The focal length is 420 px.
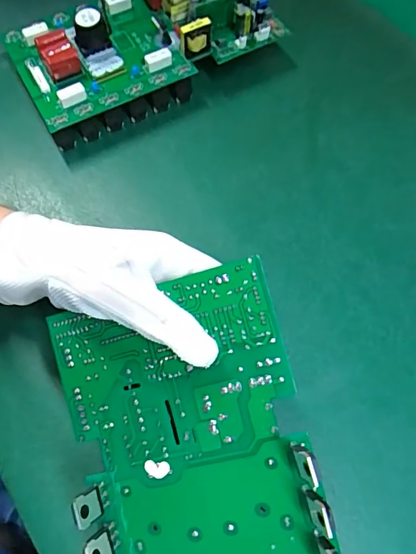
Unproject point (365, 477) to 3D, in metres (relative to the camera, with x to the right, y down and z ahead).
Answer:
(0.103, 0.133, 0.268)

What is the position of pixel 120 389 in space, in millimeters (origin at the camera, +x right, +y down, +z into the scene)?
(-50, 64, 226)

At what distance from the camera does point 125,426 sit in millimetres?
224

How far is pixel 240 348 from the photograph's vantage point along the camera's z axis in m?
0.221

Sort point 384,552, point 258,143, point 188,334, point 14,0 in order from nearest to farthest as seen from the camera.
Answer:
point 188,334
point 384,552
point 258,143
point 14,0

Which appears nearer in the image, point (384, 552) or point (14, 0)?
point (384, 552)

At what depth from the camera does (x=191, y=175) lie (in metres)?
0.367

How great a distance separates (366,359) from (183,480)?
6.55 inches

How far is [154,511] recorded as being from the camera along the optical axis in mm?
216

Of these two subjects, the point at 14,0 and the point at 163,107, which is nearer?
the point at 163,107

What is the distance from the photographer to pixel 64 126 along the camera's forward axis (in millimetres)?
352

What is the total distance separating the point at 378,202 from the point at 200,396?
24.6 cm

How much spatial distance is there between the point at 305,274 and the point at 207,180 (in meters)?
0.116

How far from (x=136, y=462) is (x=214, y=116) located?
31.5cm

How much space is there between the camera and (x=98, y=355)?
230 millimetres

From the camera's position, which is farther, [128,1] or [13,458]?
[128,1]

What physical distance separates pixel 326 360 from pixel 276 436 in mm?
109

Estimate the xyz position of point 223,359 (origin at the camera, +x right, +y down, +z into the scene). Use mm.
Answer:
(8, 45, 221)

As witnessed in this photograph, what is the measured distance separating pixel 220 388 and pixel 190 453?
0.040m

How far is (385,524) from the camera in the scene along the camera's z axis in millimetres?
256

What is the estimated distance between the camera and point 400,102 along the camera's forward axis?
1.382 feet

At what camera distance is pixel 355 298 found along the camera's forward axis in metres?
0.333

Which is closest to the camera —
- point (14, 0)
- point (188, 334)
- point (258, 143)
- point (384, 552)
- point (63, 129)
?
point (188, 334)
